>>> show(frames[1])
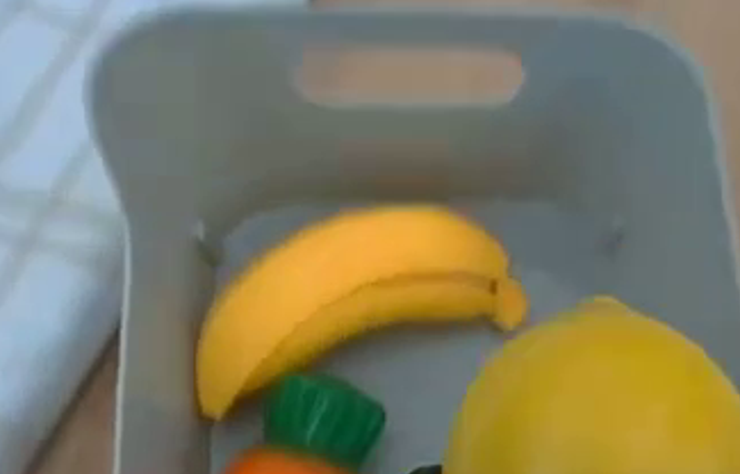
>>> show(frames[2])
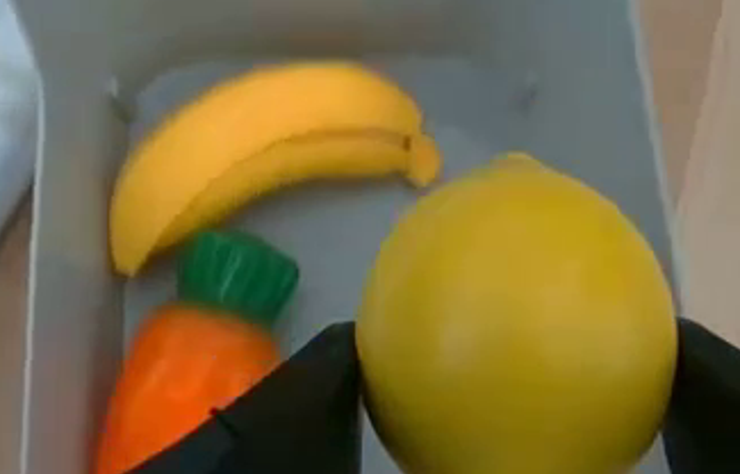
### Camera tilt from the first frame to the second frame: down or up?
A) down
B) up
A

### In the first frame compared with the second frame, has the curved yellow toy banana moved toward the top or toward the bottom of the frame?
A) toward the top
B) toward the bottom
B

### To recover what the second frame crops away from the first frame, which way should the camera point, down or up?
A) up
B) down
A

